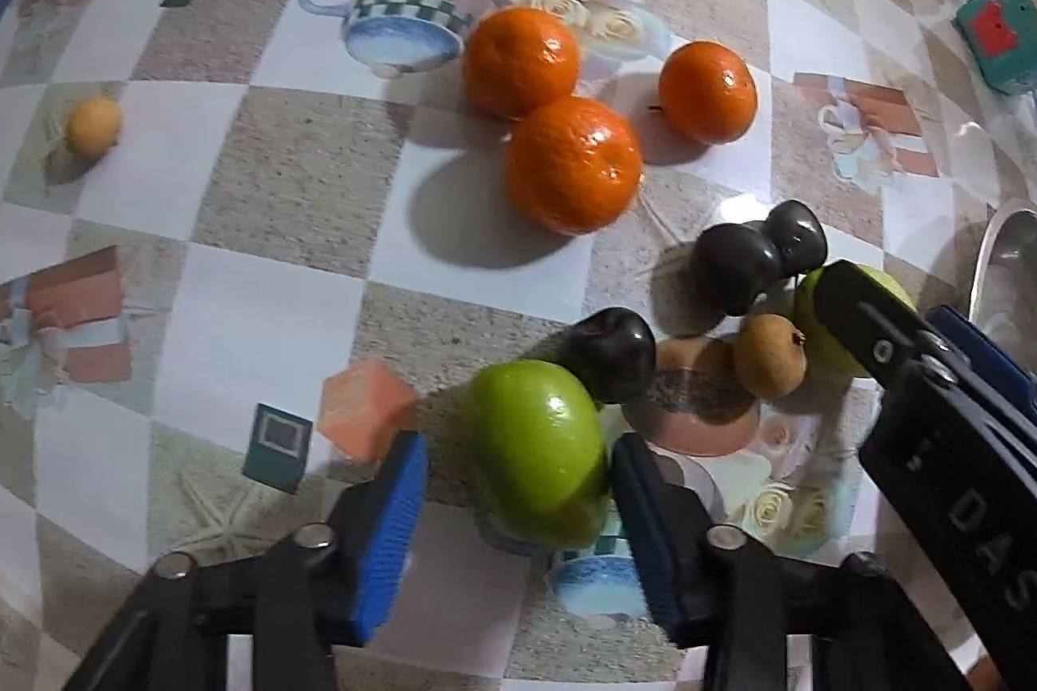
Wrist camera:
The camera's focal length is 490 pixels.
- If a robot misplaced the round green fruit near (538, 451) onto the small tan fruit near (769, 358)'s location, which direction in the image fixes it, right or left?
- left
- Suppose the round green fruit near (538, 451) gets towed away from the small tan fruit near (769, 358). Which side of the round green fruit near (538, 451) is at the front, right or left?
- left
